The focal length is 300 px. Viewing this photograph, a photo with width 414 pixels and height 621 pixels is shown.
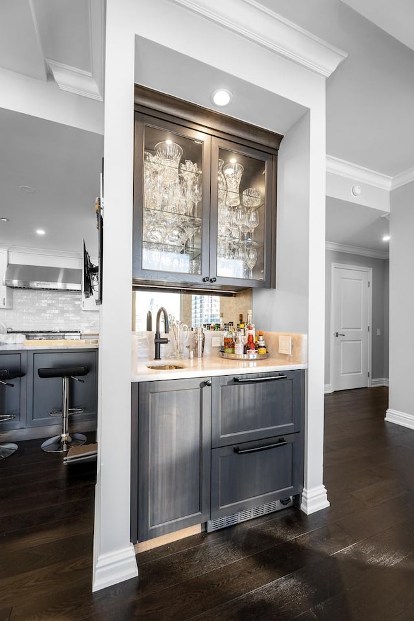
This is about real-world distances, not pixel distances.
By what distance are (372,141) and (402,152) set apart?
0.45 m

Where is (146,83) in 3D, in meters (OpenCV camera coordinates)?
(-0.35, -1.30, 1.71)

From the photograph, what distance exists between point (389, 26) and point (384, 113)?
1.16 m

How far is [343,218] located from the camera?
391cm

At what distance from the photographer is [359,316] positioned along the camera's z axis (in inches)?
207

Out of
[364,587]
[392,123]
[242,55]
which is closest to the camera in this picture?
[364,587]

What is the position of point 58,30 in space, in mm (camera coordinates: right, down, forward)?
(-881, -1664, 1772)

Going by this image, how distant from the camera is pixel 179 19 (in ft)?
5.04

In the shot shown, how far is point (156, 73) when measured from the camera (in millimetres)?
1646

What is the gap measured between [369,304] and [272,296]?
3953 mm

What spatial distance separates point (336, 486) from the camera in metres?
2.14

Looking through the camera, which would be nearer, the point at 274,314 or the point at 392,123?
the point at 274,314

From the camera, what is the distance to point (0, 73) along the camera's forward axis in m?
2.03

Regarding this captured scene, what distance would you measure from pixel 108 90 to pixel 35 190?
8.31ft

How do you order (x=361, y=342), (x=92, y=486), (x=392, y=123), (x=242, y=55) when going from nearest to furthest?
(x=242, y=55), (x=92, y=486), (x=392, y=123), (x=361, y=342)

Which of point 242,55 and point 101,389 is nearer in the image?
point 101,389

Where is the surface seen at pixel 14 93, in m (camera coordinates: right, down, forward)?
(-1.33, -1.50, 2.07)

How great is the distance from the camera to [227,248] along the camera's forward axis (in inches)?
83.1

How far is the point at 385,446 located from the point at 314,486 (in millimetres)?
1372

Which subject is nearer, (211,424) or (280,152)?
(211,424)

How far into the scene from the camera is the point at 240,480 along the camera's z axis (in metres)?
1.70

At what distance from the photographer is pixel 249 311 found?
2.19m

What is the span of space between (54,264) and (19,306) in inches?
42.9
